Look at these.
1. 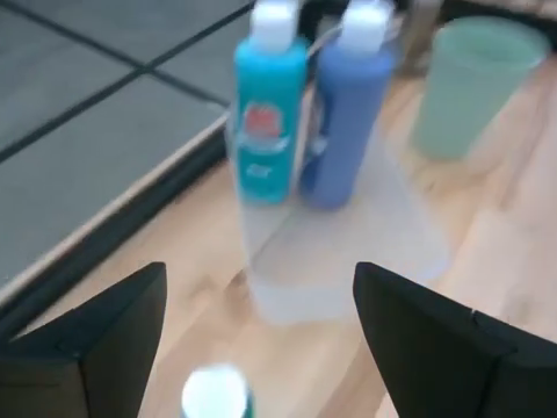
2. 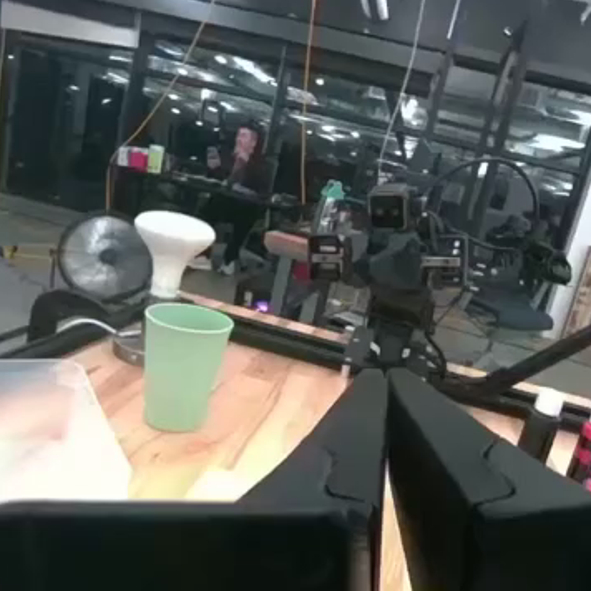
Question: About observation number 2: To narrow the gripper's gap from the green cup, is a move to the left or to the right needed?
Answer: left

